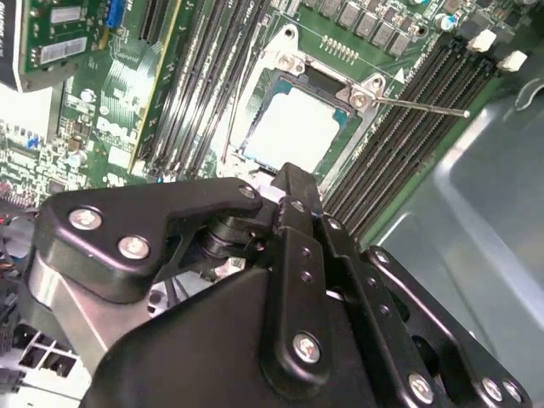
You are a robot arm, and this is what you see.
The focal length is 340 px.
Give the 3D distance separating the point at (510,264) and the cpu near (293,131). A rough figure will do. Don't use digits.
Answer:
One hundred twenty-seven millimetres
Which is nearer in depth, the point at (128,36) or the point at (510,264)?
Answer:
The point at (510,264)
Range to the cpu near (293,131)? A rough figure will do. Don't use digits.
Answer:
Two hundred one millimetres
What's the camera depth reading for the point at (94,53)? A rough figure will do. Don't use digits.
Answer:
One hundred seventy-five millimetres
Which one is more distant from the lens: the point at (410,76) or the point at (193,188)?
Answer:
The point at (410,76)
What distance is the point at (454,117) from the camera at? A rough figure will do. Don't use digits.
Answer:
One hundred ninety-eight millimetres
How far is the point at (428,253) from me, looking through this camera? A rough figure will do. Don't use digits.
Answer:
One hundred ninety-four millimetres
